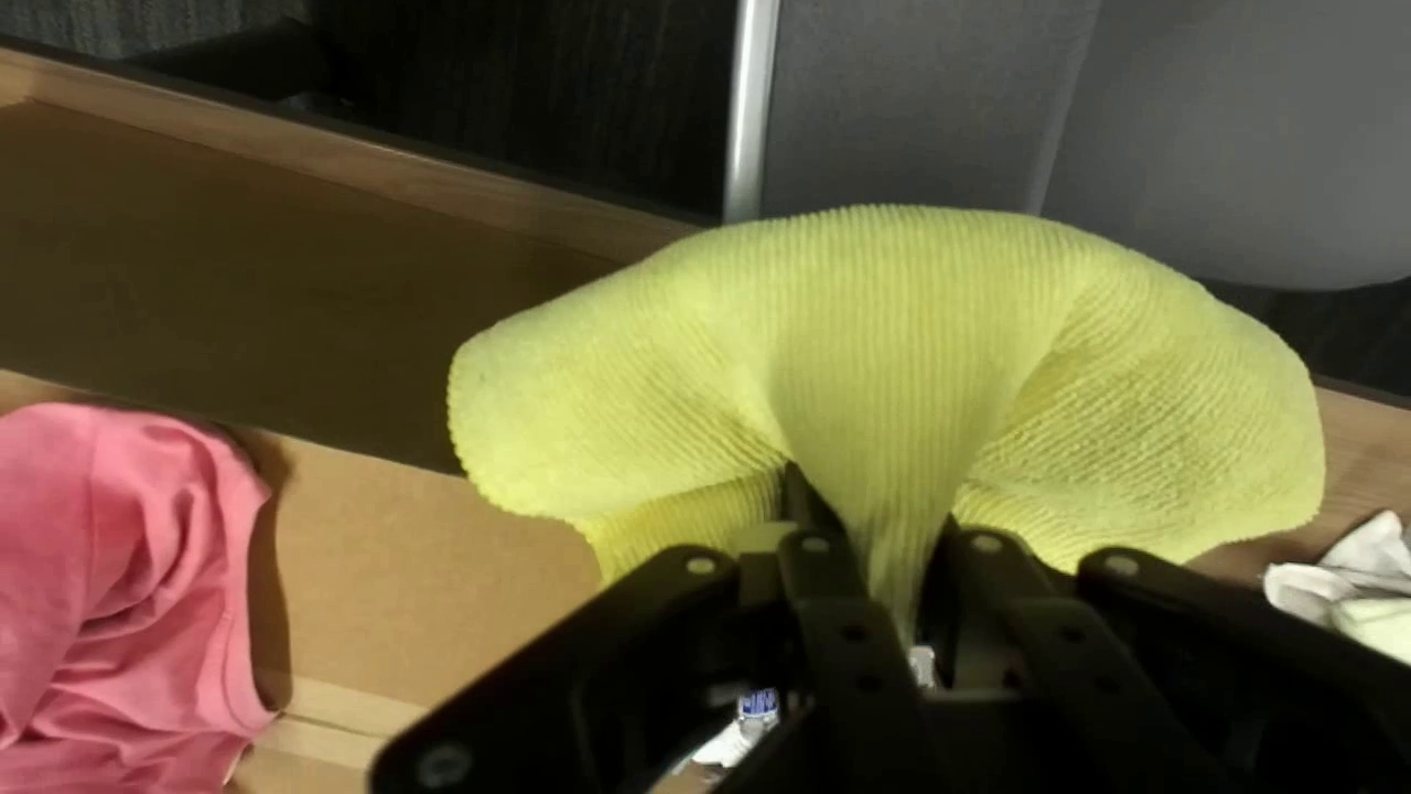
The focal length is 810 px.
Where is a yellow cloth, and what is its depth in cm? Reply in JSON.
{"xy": [992, 373], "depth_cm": 14.9}
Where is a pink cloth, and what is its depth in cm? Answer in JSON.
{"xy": [135, 712], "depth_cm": 34.7}
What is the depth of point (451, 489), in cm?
33.0
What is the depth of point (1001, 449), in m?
0.154
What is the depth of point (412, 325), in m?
0.414
